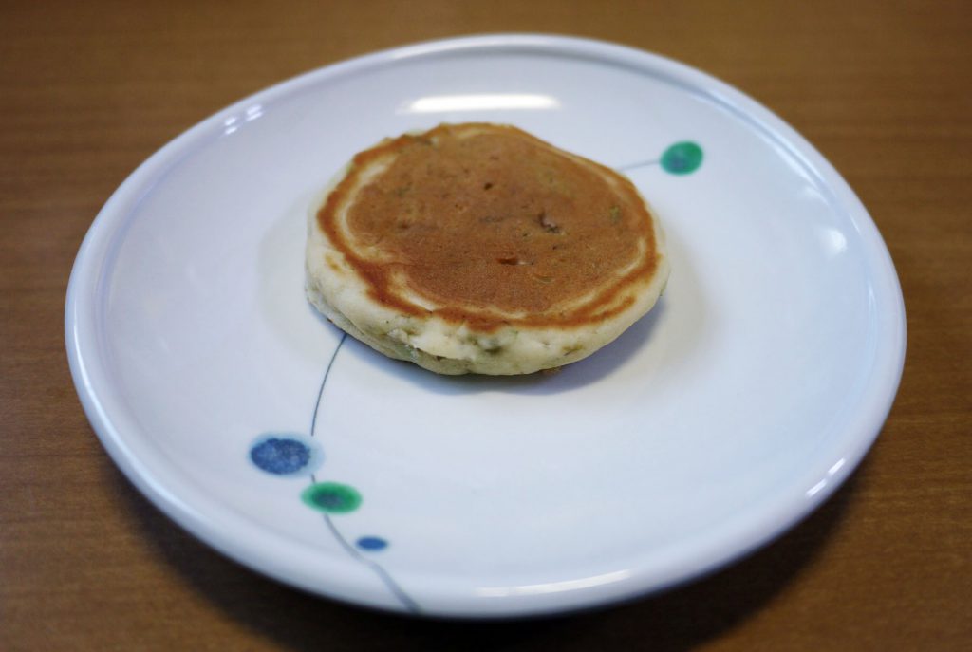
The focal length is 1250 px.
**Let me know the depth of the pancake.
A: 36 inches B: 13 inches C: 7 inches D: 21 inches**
B

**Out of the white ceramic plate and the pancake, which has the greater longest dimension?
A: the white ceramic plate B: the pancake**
A

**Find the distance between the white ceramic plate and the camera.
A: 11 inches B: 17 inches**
A

